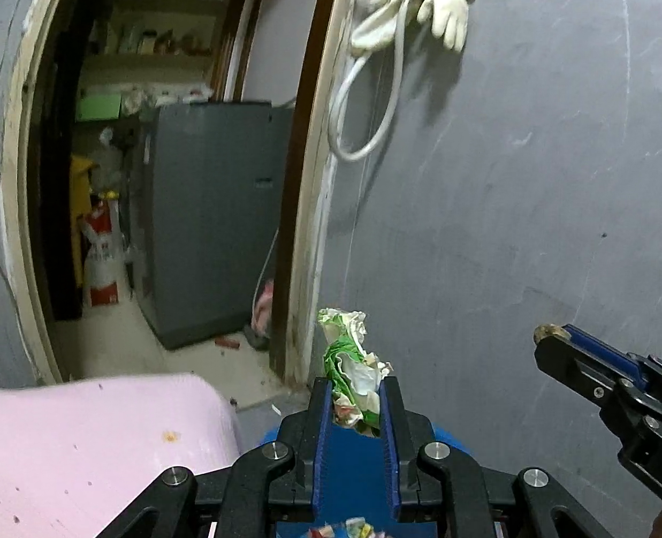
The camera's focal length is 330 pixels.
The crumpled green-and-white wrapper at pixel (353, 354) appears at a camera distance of 13.1 centimetres.
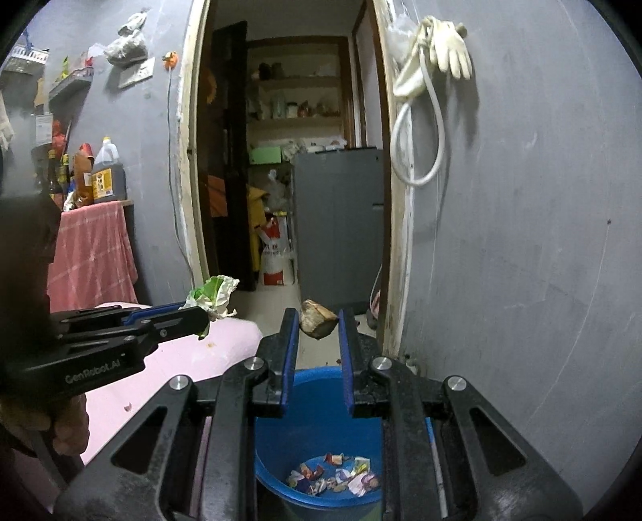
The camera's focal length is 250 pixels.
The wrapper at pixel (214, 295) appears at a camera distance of 18.5 centimetres.
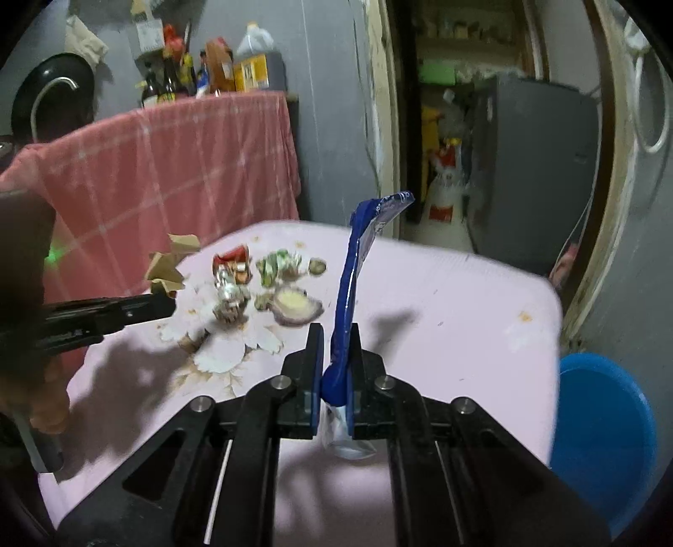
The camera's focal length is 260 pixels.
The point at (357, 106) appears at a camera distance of 55.5 centimetres.
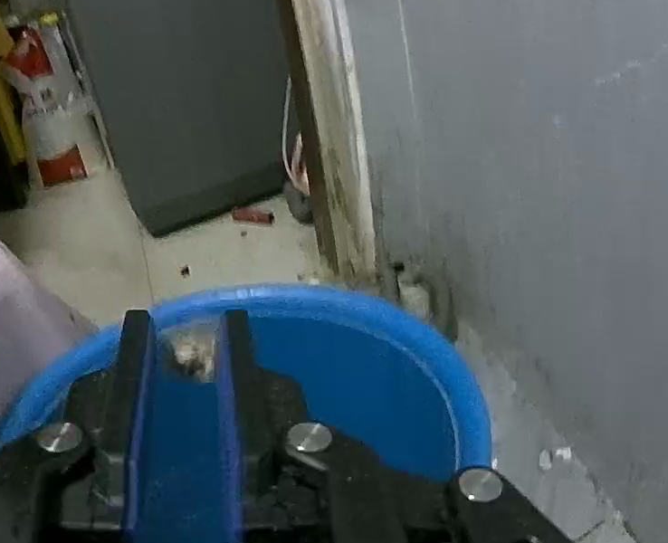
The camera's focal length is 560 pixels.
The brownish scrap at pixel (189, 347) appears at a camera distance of 12.3 centimetres.
